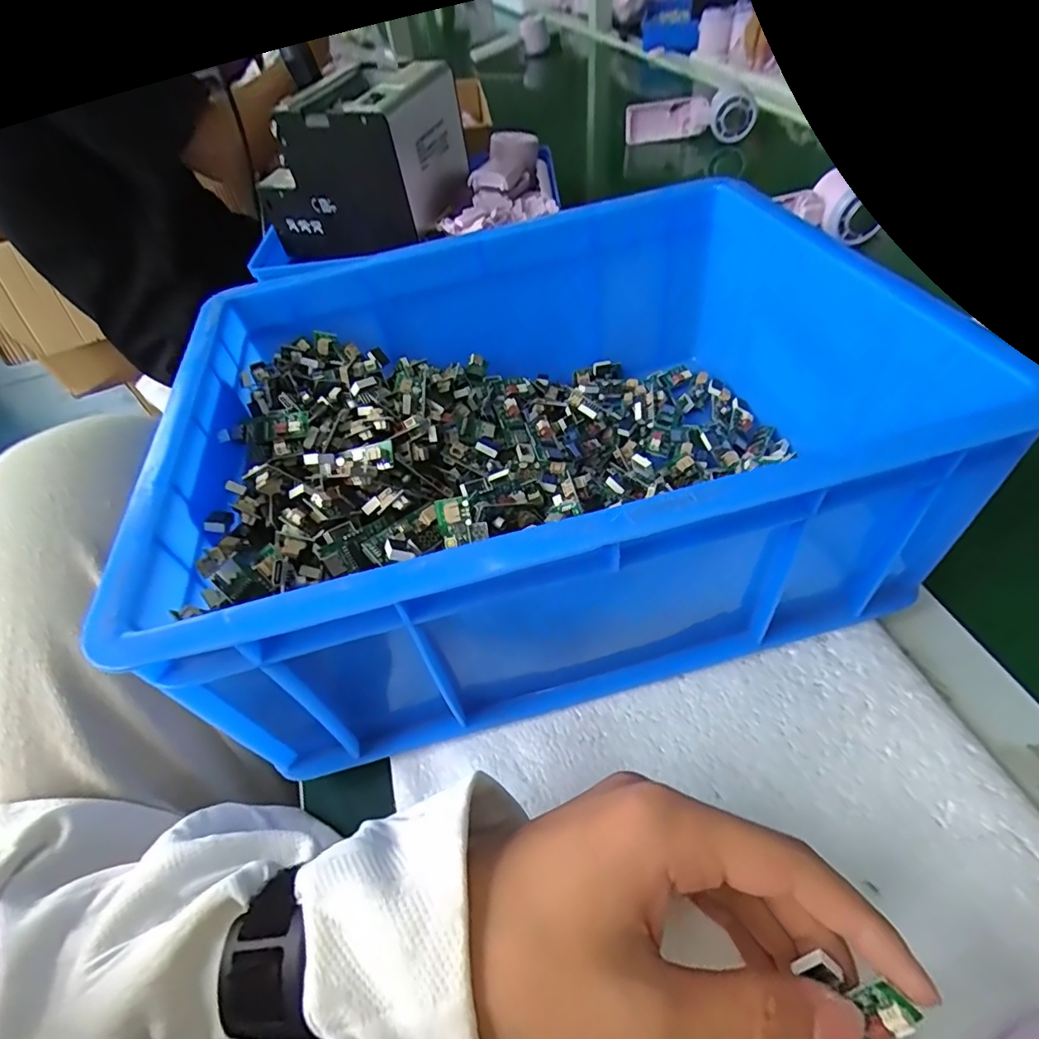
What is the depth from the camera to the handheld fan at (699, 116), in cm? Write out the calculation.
Edges: (624, 117), (757, 116)
Real size across the view: about 17.8 cm
Apparent size = sqrt((757 - 624)^2 + (117 - 116)^2) = 133 px
Focal length: about 540 px
Distance from the camera = focal length * real size / apparent size = 540 * 17.8 / 133 = 72.3 cm
